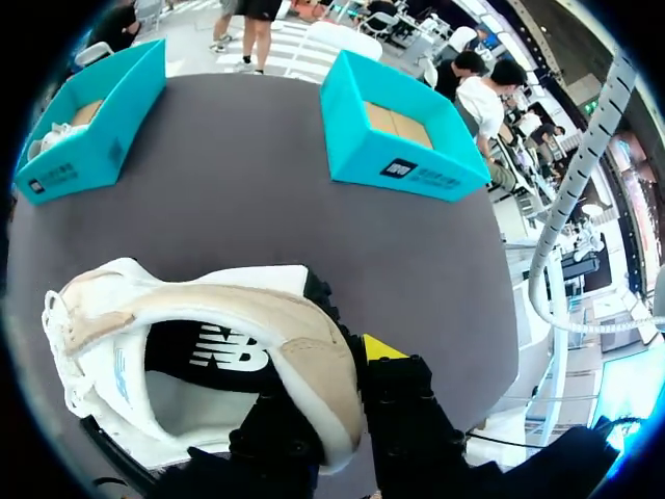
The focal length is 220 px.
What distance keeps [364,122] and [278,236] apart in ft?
0.687

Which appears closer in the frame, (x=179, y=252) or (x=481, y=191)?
(x=179, y=252)

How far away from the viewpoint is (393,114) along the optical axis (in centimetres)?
53.6

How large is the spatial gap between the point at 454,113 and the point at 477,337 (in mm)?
628

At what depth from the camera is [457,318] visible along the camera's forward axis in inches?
17.51

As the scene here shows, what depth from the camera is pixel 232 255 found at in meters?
0.277

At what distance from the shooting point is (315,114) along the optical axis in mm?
411

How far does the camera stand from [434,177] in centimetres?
40.7

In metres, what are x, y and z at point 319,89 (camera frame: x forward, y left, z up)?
(0.441, 0.072, 0.426)

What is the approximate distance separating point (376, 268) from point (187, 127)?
1.478 feet

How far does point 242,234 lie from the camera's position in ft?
0.953

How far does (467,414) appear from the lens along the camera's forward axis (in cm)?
39.6

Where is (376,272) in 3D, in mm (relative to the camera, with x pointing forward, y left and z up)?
(376, -50, -30)

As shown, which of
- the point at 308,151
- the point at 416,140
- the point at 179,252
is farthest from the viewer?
the point at 416,140

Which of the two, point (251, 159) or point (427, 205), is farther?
point (427, 205)

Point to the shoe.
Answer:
[207,344]

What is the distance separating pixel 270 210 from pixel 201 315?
0.274 metres

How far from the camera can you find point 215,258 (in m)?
0.265
